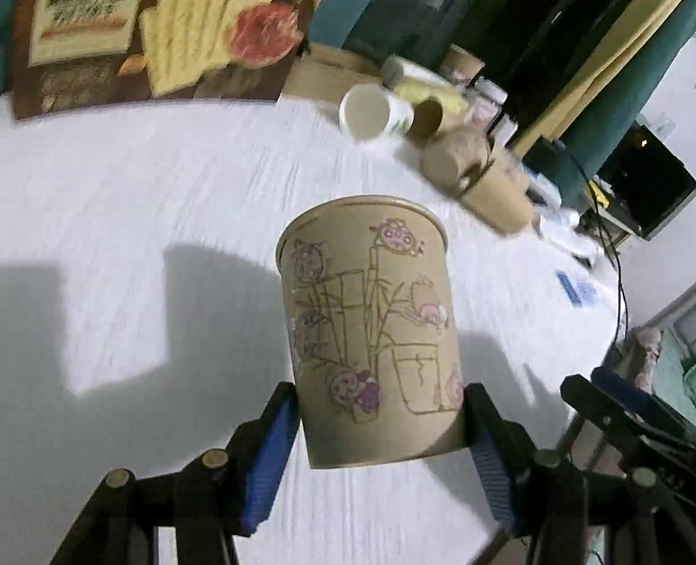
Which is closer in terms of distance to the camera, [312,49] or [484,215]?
[484,215]

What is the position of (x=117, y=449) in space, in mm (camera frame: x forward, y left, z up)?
(131, 117, -80)

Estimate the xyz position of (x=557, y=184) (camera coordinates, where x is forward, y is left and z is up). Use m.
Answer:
(0.990, -0.694, 0.341)

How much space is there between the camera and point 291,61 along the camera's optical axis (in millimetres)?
363

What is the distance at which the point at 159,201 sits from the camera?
0.238 metres

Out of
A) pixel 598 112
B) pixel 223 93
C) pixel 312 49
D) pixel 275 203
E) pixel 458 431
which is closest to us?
pixel 458 431

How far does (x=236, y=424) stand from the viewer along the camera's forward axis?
0.168 meters

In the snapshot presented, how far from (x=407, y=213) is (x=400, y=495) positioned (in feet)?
0.523

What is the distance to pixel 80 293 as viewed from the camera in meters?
0.169

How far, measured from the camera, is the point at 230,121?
1.124 ft

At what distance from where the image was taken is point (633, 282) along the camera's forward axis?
1.615 meters

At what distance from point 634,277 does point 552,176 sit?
1.248 m

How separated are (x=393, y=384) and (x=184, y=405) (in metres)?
0.126

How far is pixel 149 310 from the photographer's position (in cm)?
18.5

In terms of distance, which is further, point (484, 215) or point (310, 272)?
point (484, 215)

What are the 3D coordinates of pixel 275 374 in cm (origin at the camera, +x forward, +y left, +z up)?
(19.6, 4.3, -5.3)

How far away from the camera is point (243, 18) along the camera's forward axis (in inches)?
11.22

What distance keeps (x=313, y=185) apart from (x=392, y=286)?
24.6 cm

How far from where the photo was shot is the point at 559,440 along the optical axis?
24.9cm

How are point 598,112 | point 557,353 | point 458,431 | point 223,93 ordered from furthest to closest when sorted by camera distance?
point 598,112
point 223,93
point 557,353
point 458,431

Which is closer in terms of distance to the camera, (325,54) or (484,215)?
(484,215)

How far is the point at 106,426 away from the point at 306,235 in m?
0.142

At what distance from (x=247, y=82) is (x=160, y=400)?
364 mm
